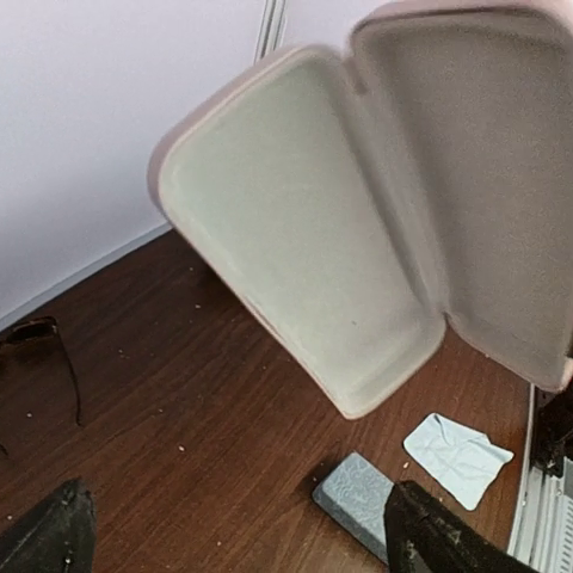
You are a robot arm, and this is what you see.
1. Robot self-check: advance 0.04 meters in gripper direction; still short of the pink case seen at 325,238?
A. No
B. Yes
B
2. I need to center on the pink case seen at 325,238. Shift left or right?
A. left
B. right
B
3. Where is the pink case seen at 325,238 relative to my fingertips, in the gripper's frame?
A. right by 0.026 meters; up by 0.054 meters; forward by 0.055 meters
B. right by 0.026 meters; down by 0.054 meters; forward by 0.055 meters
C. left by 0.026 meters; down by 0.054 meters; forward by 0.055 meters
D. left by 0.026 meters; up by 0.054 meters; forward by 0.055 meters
A
